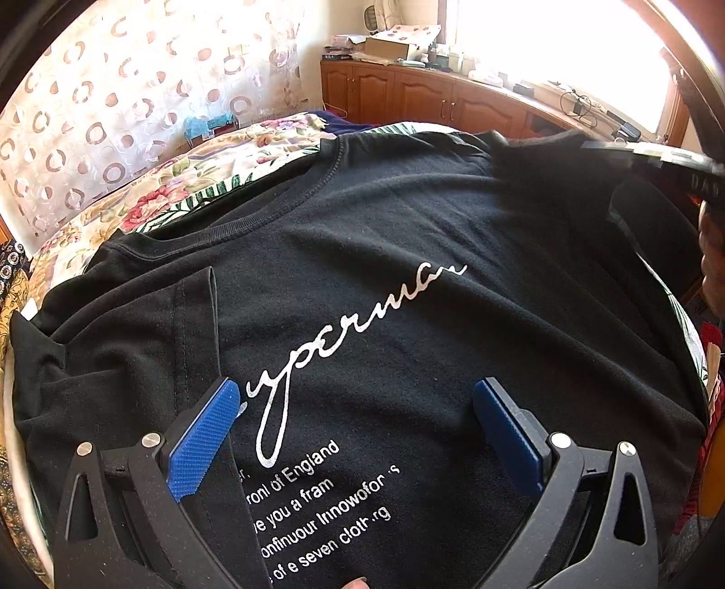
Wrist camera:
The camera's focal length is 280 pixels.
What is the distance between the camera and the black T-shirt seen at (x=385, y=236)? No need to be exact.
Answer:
~164 mm
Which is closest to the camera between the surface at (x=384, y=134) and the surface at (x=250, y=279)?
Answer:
the surface at (x=250, y=279)
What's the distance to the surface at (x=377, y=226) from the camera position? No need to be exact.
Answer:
~170 mm
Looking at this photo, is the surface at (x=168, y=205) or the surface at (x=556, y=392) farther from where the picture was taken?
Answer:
the surface at (x=168, y=205)
